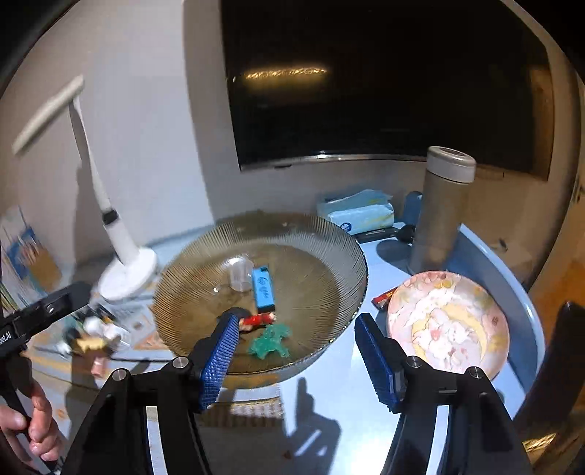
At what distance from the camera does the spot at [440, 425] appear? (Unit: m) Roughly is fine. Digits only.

0.15

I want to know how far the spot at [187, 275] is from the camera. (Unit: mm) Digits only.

311

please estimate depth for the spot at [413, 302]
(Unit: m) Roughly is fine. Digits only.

0.28

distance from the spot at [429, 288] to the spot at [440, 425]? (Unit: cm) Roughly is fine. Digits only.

19

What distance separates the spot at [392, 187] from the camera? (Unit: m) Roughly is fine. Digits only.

0.45

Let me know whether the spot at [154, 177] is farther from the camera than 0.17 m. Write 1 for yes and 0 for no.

1

